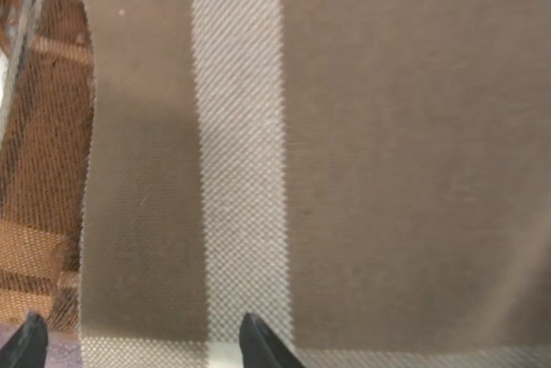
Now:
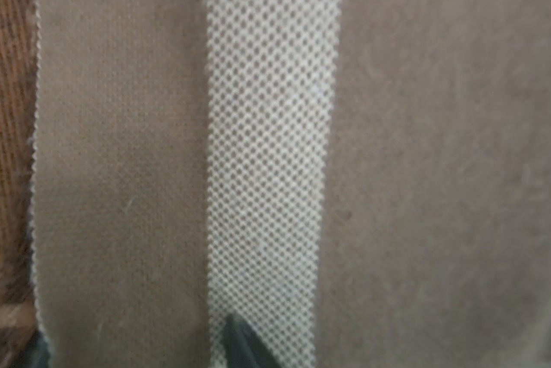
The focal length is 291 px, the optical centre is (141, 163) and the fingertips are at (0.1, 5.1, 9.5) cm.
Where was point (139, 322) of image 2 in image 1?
[145, 282]
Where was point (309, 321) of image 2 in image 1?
[286, 297]
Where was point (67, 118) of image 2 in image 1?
[109, 145]
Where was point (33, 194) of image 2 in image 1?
[85, 192]
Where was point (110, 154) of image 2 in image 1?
[133, 168]
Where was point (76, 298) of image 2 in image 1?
[105, 261]
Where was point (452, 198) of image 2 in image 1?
[395, 201]
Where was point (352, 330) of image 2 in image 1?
[321, 306]
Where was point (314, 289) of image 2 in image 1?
[287, 270]
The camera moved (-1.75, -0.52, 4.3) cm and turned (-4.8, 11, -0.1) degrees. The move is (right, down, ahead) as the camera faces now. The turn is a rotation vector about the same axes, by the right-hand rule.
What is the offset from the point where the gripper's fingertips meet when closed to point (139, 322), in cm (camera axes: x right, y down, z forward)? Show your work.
Match in image 1: (145, 282)
Lens distortion: small
Corrected for the turn = (145, 282) rotated by (4.8, -11, 0.1) degrees = (89, 256)
Shift in y = 256 - 322 = -66 px
Pixels from centre = 256 - 163 = 93 px
Depth = (focal length × move down - pixels from centre × move ahead) / shift = (291 × (-0.52) - 93 × 4.3) / (-66) = (-151.32 - 399.9) / (-66) = -551.22 / (-66) = 8.4 cm
Right of the camera ≈ -0.1 cm
Down from the camera ≈ 4.3 cm
From the fingertips = (right, down, depth) - fingertips = (-0.1, 4.3, 8.4) - (0.1, 5.1, 9.5) = (-0.2, -0.8, -1.1) cm
Between the fingers? maybe
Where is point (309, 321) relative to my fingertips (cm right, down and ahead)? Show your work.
Match in image 1: (286, 297)
Lens distortion: small
Corrected for the turn = (286, 297) rotated by (4.8, -11, 0.1) degrees = (218, 261)
Shift in x = 218 - 309 = -91 px
Pixels from centre = 218 - 141 = 77 px
Depth = (focal length × move right - pixels from centre × move ahead) / shift = (291 × (-1.75) - 77 × 4.3) / (-91) = (-509.25 - 331.1) / (-91) = -840.35 / (-91) = 9.2 cm
Right of the camera ≈ 5.3 cm
Down from the camera ≈ 4.7 cm
From the fingertips = (right, down, depth) - fingertips = (5.3, 4.7, 9.2) - (0.1, 5.1, 9.5) = (5.2, -0.4, -0.3) cm
Between the fingers? no
